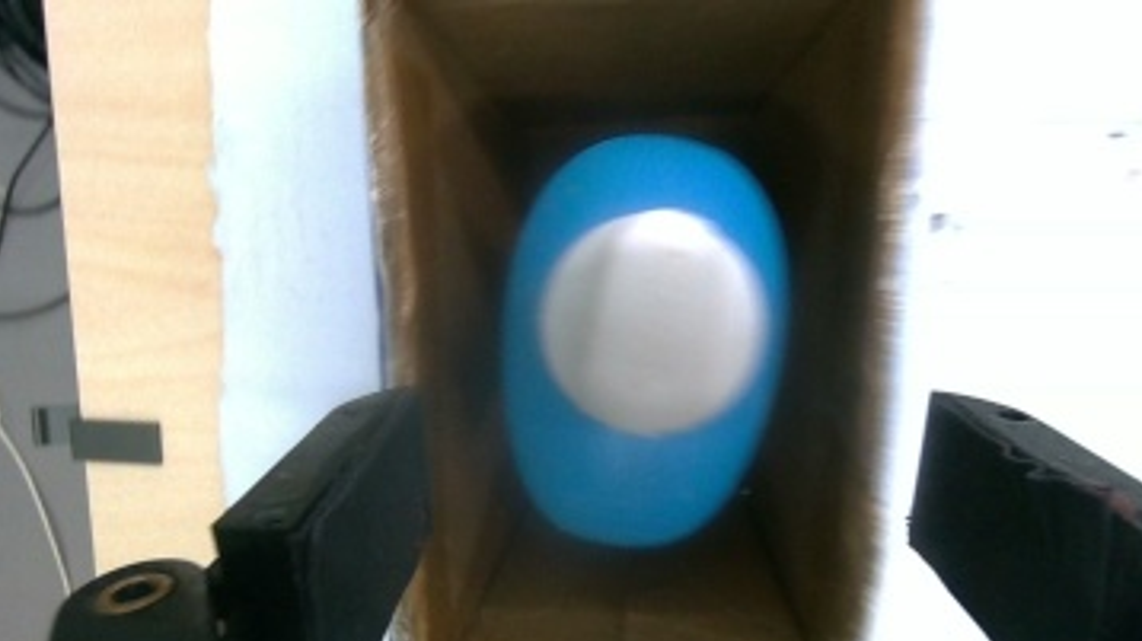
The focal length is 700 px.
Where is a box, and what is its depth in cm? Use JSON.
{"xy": [550, 626], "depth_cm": 16.7}
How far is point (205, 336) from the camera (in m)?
0.32
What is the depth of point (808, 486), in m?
0.17
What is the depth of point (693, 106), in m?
0.25
